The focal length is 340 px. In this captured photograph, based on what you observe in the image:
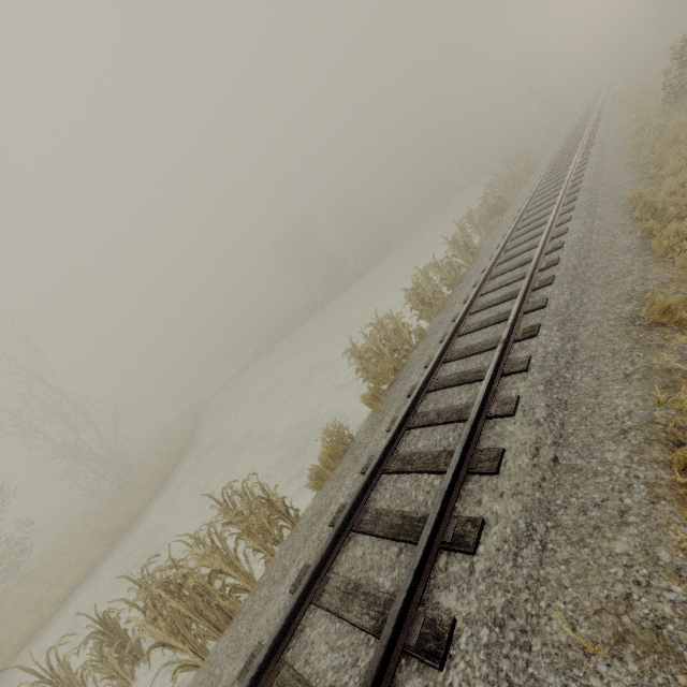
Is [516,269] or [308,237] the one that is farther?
[308,237]

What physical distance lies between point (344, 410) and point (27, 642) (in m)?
13.7

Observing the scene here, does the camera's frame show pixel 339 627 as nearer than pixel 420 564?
No

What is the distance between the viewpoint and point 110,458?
25.0 m

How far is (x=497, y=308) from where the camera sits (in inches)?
316

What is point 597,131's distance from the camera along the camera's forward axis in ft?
62.0

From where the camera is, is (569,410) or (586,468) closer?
(586,468)

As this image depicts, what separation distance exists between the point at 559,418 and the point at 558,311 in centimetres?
270

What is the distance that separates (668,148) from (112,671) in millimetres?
19502

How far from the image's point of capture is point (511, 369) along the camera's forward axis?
557cm

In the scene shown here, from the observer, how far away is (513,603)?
2.96 meters

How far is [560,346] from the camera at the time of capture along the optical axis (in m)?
5.47

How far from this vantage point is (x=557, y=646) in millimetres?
2619

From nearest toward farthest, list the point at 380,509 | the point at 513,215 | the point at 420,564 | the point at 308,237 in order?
the point at 420,564 < the point at 380,509 < the point at 513,215 < the point at 308,237

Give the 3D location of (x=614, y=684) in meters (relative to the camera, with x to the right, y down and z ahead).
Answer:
(1.80, 2.27, 2.28)

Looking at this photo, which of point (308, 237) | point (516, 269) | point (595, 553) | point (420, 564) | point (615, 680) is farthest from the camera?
point (308, 237)

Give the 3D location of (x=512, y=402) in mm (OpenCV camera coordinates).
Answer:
(2419, 837, 4914)

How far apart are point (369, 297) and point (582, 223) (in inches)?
784

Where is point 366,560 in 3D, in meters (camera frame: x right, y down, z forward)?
(0.29, 2.72, 4.29)

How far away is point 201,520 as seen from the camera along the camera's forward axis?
453 inches

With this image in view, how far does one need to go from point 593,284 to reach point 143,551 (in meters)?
15.9
